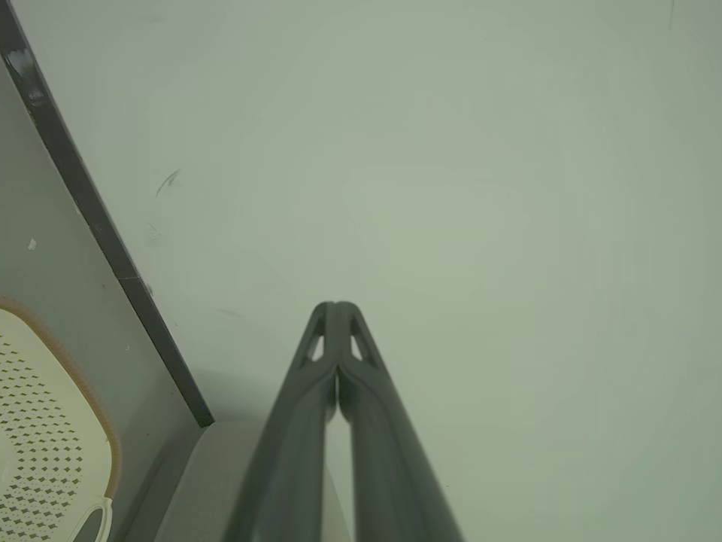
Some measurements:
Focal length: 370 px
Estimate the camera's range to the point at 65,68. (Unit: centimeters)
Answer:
45.9 cm
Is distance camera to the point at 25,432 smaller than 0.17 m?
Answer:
no
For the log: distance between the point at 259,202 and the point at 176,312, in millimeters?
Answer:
299 mm
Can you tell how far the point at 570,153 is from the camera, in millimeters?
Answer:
490 mm
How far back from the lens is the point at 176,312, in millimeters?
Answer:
685 mm
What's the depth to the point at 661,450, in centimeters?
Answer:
81.0 cm
